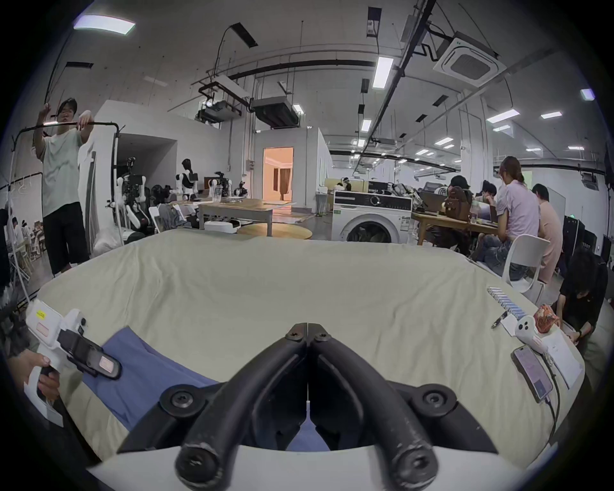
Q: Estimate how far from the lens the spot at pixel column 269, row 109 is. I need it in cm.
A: 417.9 cm
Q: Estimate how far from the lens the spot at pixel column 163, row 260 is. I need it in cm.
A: 58.9 cm
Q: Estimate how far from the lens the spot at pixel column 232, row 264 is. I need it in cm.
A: 61.6 cm
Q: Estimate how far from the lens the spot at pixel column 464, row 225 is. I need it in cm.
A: 103.5 cm
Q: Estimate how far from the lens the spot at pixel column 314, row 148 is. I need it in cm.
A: 554.6 cm
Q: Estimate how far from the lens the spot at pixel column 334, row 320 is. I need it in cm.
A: 36.1 cm
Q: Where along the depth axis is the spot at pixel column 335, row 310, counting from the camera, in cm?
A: 39.5 cm
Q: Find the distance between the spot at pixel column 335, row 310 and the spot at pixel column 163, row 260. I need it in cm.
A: 67.9 cm
